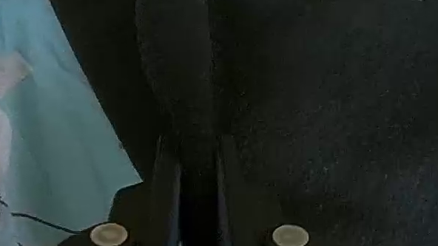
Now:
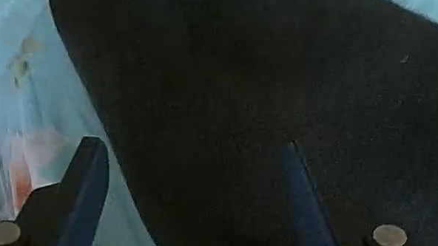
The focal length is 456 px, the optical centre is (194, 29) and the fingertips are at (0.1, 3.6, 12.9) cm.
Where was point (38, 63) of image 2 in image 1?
out of view
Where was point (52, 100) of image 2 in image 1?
[17, 25]
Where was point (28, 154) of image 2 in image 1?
out of view
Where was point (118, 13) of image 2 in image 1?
out of view
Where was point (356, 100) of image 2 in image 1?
[373, 38]
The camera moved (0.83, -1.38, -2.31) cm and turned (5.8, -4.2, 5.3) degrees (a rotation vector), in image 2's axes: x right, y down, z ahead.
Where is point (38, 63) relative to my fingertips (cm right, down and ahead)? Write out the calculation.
Match in image 1: out of view, so can't triangulate
Estimated depth ≈ 31.1 cm
Right of the camera ≈ -11.2 cm
Down from the camera ≈ 2.4 cm
From the fingertips = (right, down, depth) − fingertips = (-11.2, 2.4, 31.1) − (0.1, 3.6, 12.9) = (-11.3, -1.2, 18.2) cm
Between the fingers? no
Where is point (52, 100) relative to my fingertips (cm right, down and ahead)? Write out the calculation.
Match in image 1: (17, 25)
Lens distortion: too large to triangulate
Estimated depth ≈ 28.2 cm
Right of the camera ≈ -9.2 cm
Down from the camera ≈ 4.6 cm
From the fingertips = (right, down, depth) − fingertips = (-9.2, 4.6, 28.2) − (0.1, 3.6, 12.9) = (-9.3, 1.0, 15.3) cm
Between the fingers? no
